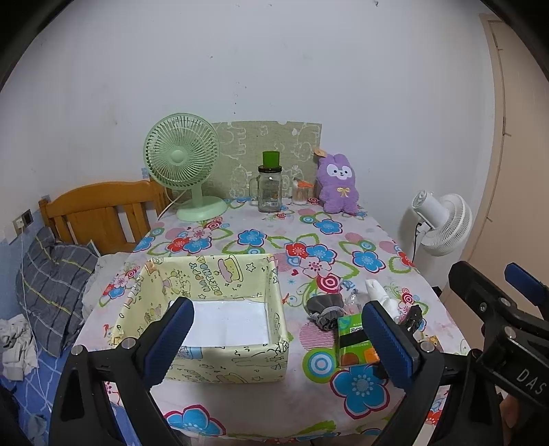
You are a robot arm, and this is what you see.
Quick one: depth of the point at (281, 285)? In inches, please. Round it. 15
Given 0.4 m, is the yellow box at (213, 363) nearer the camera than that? Yes
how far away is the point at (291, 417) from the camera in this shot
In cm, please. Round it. 19
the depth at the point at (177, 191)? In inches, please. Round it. 29
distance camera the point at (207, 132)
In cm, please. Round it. 46
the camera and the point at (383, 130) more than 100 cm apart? No
